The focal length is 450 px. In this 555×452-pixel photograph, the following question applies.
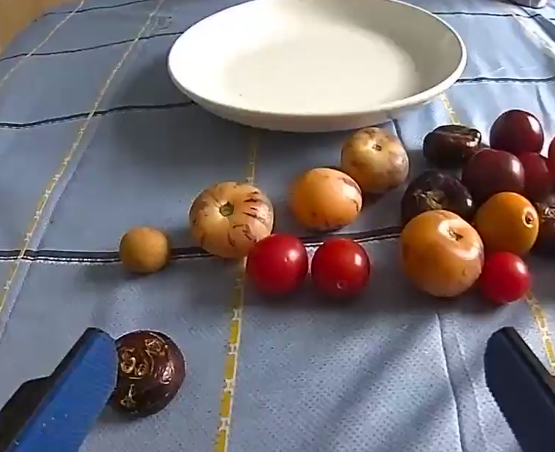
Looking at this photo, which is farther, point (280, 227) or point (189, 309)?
point (280, 227)

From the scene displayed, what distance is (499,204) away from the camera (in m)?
0.216

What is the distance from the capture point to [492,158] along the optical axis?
0.241 meters

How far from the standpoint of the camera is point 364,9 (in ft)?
1.409

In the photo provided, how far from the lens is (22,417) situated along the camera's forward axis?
0.070 meters

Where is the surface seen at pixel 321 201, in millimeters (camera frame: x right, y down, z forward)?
(24, -13, 247)

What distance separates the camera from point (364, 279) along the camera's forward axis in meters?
0.218

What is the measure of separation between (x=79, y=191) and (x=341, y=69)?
24.2 cm

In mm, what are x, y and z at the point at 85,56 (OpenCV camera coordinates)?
(-231, -199, 475)

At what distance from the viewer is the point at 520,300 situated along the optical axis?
0.208 metres

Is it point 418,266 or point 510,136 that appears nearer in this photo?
point 418,266

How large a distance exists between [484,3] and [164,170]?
47.0 cm

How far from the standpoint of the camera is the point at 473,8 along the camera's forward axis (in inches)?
18.89

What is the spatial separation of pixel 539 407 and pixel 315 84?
32.5 cm

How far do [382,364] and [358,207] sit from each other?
9.3cm

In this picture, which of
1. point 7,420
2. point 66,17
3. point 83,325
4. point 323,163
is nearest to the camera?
point 7,420

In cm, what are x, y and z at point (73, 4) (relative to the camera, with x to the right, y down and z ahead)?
(-35.1, -37.0, 63.9)

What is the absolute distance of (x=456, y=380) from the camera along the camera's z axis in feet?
0.599

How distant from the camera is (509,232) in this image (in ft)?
0.688

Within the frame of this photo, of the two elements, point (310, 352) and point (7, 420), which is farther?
point (310, 352)

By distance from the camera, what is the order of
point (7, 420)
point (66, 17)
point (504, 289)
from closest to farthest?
point (7, 420)
point (504, 289)
point (66, 17)

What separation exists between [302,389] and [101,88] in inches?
14.21

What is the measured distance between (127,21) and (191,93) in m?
0.327
